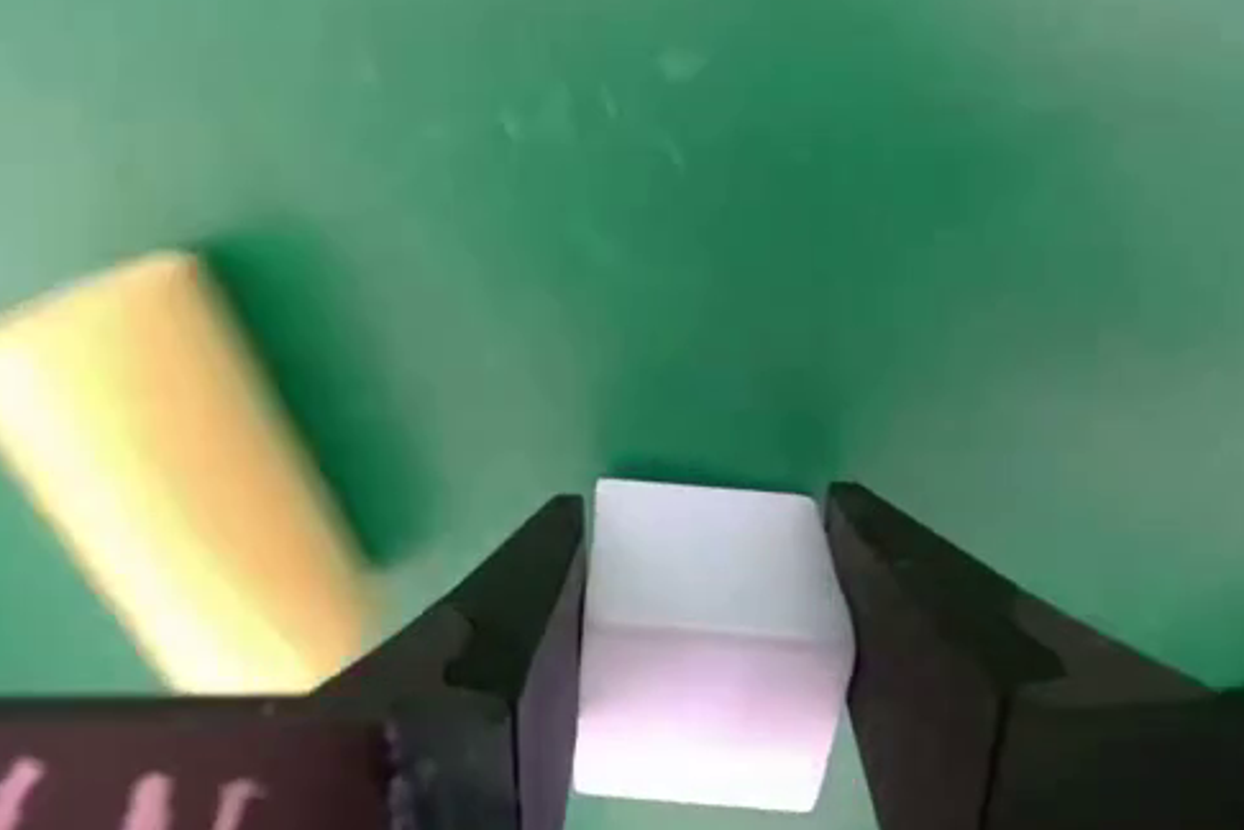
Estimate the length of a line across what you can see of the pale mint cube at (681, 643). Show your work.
True size ≈ 2.8 cm
Opposite edges: (585, 636), (853, 657)
Size in the image = √((853 − 585)² + (657 − 636)²) = 269 px
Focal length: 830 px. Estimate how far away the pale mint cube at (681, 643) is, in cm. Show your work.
Depth = focal length × true size ÷ size in the image = 830 × 2.8 ÷ 269 = 8.6 cm
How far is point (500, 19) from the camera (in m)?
0.10
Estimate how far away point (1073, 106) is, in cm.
9.0
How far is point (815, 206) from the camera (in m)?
0.10
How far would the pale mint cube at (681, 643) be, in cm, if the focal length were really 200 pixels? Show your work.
Depth = focal length × true size ÷ size in the image = 200 × 2.8 ÷ 269 = 2.1 cm
